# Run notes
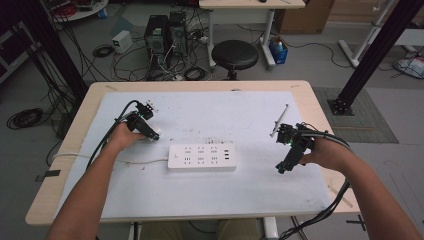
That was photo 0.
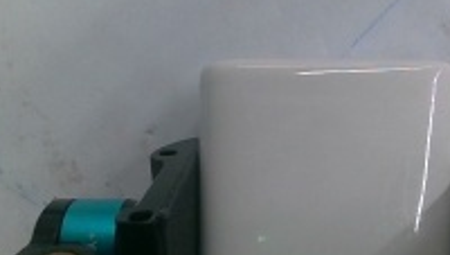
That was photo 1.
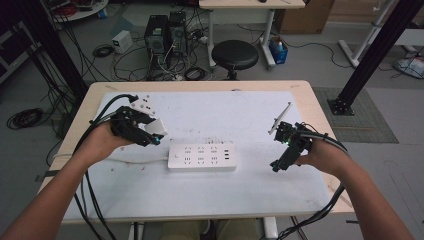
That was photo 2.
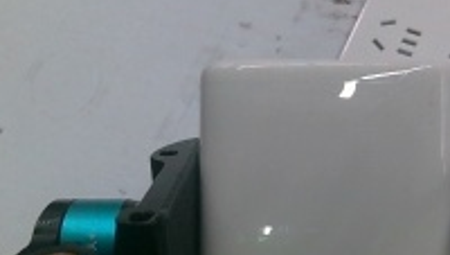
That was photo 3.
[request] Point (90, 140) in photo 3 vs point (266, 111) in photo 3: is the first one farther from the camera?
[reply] yes
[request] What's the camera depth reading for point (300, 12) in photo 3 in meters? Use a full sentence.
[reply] The camera is separated from point (300, 12) in photo 3 by 0.303 m.
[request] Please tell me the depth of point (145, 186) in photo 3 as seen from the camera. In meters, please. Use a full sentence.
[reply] The picture puts point (145, 186) in photo 3 at a depth of 0.291 m.
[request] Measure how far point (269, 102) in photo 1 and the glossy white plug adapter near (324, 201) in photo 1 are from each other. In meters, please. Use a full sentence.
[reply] From point (269, 102) in photo 1 to the glossy white plug adapter near (324, 201) in photo 1 it is 0.017 m.
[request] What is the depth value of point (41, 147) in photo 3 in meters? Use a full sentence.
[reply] From where the picture was taken, point (41, 147) in photo 3 is about 0.320 m away.
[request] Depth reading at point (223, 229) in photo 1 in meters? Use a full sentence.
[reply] The camera sees point (223, 229) in photo 1 at a depth of 0.075 m.
